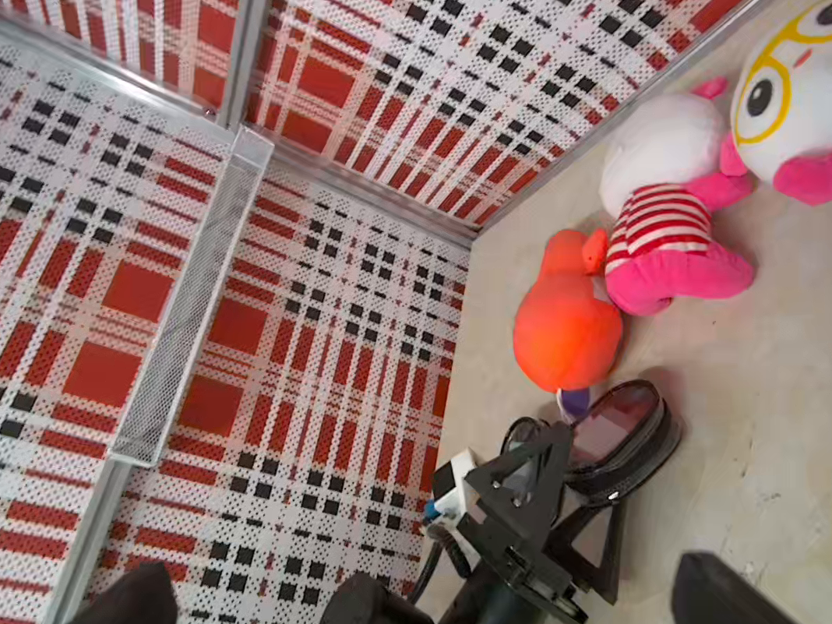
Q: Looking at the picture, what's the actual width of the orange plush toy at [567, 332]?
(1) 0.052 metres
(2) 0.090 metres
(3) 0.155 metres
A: (2)
